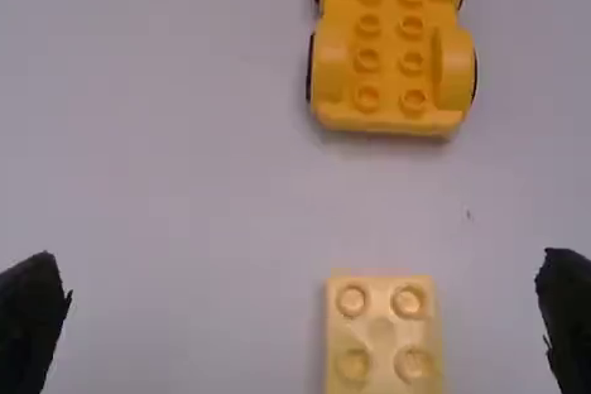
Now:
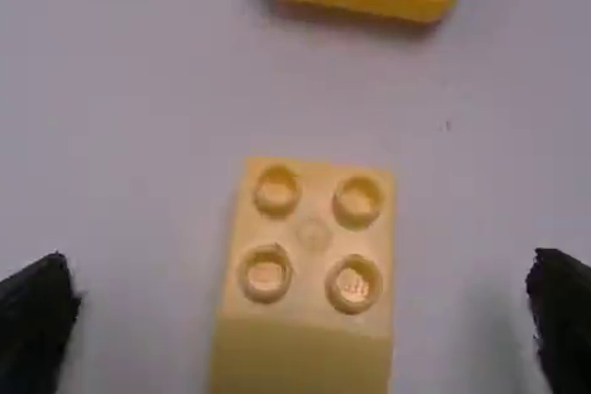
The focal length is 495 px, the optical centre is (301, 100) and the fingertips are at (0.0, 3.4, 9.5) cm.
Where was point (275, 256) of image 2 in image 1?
[359, 351]
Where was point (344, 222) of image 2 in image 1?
[401, 318]
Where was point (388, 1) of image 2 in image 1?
[414, 128]
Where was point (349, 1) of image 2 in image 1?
[384, 128]
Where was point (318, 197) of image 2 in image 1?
[382, 302]
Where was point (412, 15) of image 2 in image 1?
[432, 133]
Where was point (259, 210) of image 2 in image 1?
[342, 315]
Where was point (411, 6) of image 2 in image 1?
[431, 130]
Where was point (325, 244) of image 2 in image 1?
[391, 337]
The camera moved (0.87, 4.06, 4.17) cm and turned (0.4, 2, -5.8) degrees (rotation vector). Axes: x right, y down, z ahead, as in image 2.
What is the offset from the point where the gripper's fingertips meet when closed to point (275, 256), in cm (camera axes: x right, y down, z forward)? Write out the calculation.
Same point in image 1: (359, 351)
Lens distortion: small
With the camera's turn undone = (359, 351) rotated by (-0.4, -2, 5.8) degrees = (316, 358)
Disparity in y = 358 - 256 = 102 px
Pixels from centre = 358 - 100 = 258 px
Depth = (focal length * move down - pixels from centre * move ahead) / disparity = (495 * 4.06 - 258 * 4.17) / 102 = (2009.7 - 1075.86) / 102 = 933.84 / 102 = 9.2 cm
Right of the camera = (x - centre x) * depth / focal length = (275 - 301) * 9.2 / 495 = -0.5 cm
Down from the camera = (y - centre y) * depth / focal length = (256 - 100) * 9.2 / 495 = 2.9 cm
From the fingertips = (right, down, depth) - fingertips = (-0.5, 2.9, 9.2) - (0.0, 3.4, 9.5) = (-0.5, -0.5, -0.3) cm
Between the fingers? yes
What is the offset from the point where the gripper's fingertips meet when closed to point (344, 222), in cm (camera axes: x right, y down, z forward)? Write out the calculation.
Same point in image 1: (401, 318)
Lens distortion: small
With the camera's turn undone = (401, 318) rotated by (-0.4, -2, 5.8) degrees = (361, 329)
Disparity in y = 329 - 222 = 107 px
Pixels from centre = 329 - 100 = 229 px
Depth = (focal length * move down - pixels from centre * move ahead) / disparity = (495 * 4.06 - 229 * 4.17) / 107 = (2009.7 - 954.93) / 107 = 1054.77 / 107 = 9.9 cm
Right of the camera = (x - centre x) * depth / focal length = (344 - 301) * 9.9 / 495 = 0.9 cm
Down from the camera = (y - centre y) * depth / focal length = (222 - 100) * 9.9 / 495 = 2.4 cm
From the fingertips = (right, down, depth) - fingertips = (0.9, 2.4, 9.9) - (0.0, 3.4, 9.5) = (0.9, -1.0, 0.4) cm
Between the fingers? maybe
